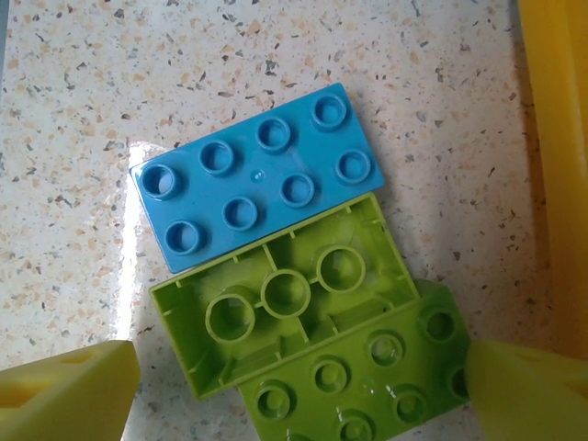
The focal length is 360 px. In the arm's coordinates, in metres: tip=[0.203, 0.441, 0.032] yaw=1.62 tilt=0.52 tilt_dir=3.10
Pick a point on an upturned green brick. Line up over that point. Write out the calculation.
Upturned green brick: pixel (286, 294)
Spot straight below the gripper: (300, 356)
Gap right in the image ≈ -0.003 m
Gap up in the image ≈ 0.015 m
Image right, in the arm's axes = (cos(yaw), sin(yaw)) = (cos(1.62), sin(1.62)) = (-0.049, 0.999)
Image up, in the arm's axes = (-sin(yaw), cos(yaw)) = (-0.999, -0.049)
Move = gap right · image right + gap up · image up = -0.003 · (-0.049, 0.999) + 0.015 · (-0.999, -0.049) = (-0.015, -0.004) m
New position = tip + move = (0.203, 0.441) + (-0.015, -0.004) = (0.188, 0.437) m
Length of the move = √((-0.015)² + (-0.004)²) = 0.016 m
Lined up before moving (within 0.02 m)? 0.016 < 0.02, so yes
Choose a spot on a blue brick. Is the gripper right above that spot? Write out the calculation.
Blue brick: pixel (258, 175)
Spot straight below the gripper: (300, 356)
Gap right in the image ≈ -0.011 m
Gap up in the image ≈ 0.048 m
Image right, in the arm's axes = (cos(yaw), sin(yaw)) = (cos(1.62), sin(1.62)) = (-0.049, 0.999)
Image up, in the arm's axes = (-sin(yaw), cos(yaw)) = (-0.999, -0.049)
Move = gap right · image right + gap up · image up = -0.011 · (-0.049, 0.999) + 0.048 · (-0.999, -0.049) = (-0.047, -0.013) m
New position = tip + move = (0.203, 0.441) + (-0.047, -0.013) = (0.156, 0.428) m
Length of the move = √((-0.047)² + (-0.013)²) = 0.049 m
Lined up (within 0.02 m)? 0.049 ≥ 0.02, so no
